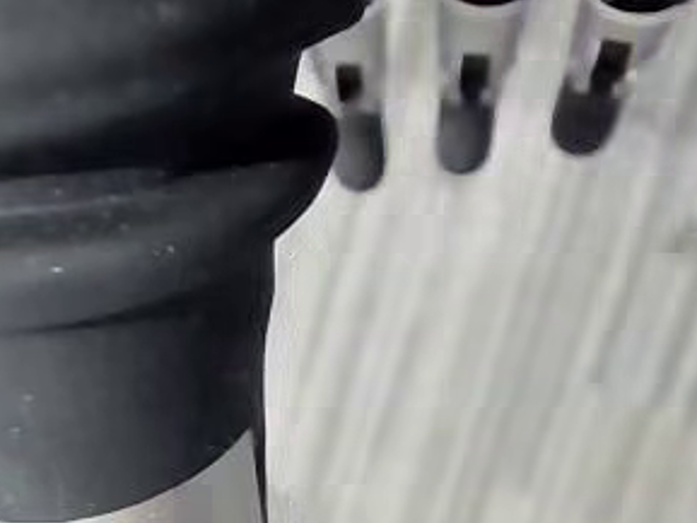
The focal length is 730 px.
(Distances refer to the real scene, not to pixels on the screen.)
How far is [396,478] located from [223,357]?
0.636 metres

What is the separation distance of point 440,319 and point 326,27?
0.596 m

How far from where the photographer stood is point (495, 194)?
0.620 metres

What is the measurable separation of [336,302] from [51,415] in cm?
63.7

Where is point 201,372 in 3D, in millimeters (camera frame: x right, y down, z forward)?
(-13, 10, 67)

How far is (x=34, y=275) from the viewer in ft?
0.184

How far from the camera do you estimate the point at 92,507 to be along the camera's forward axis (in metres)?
0.070

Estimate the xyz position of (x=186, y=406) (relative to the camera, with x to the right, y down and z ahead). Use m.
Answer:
(-0.014, 0.013, 0.068)

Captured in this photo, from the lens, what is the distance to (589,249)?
0.581m

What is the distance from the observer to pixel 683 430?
1.799ft

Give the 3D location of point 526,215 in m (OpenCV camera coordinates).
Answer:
(0.151, -0.039, 0.607)

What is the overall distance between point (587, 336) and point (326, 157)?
55.6 cm

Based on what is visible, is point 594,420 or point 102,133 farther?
point 594,420

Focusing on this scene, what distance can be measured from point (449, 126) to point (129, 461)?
134 millimetres

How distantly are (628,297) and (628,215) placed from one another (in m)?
0.066

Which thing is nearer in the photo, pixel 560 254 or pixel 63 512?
pixel 63 512

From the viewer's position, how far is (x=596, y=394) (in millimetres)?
581

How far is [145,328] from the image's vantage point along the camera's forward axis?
2.46 inches

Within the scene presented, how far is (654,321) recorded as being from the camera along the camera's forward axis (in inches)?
21.95

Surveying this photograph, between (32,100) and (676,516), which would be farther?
(676,516)

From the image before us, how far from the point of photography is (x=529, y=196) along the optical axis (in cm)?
60.5
